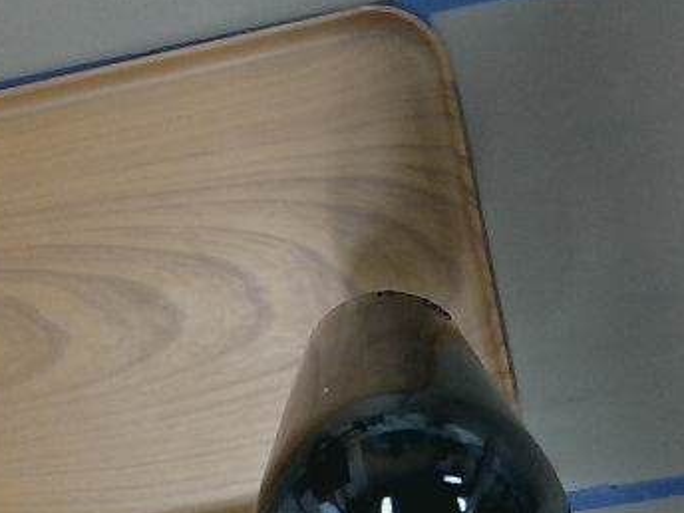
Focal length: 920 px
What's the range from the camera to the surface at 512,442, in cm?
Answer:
Looks like 19.6 cm.
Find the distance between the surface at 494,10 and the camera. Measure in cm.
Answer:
Its depth is about 41.7 cm.
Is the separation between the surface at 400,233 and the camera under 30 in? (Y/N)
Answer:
Y
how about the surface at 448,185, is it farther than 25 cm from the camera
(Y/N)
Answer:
Y
